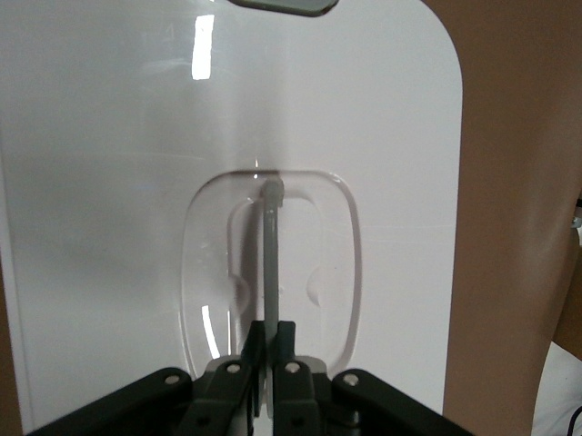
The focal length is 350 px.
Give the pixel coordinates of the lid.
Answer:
(136,182)

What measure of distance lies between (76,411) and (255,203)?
11.3cm

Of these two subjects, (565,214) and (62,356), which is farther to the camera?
(565,214)

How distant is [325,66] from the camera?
180 millimetres

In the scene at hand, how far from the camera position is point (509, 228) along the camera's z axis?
18.24 inches

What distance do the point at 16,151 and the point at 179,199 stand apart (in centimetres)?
8.1

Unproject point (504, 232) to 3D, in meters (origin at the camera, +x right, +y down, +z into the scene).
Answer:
(0.278, 0.015, 0.463)

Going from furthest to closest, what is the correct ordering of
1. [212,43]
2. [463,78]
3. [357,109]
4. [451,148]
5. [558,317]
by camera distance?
[558,317]
[463,78]
[451,148]
[357,109]
[212,43]

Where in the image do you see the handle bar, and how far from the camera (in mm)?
(271, 262), 160 mm

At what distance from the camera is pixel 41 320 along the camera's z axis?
18.3 cm

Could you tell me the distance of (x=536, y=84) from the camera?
0.413m

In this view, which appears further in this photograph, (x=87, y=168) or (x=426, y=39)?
(x=426, y=39)

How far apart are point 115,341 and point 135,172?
8.8cm

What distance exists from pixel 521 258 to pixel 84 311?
1.710ft

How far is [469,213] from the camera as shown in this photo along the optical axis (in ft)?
1.441

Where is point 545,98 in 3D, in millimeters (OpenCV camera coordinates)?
(303, -149, 421)

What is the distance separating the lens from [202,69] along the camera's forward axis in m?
0.168

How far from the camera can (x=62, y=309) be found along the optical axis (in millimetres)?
179

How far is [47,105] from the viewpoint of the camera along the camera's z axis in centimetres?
16.8
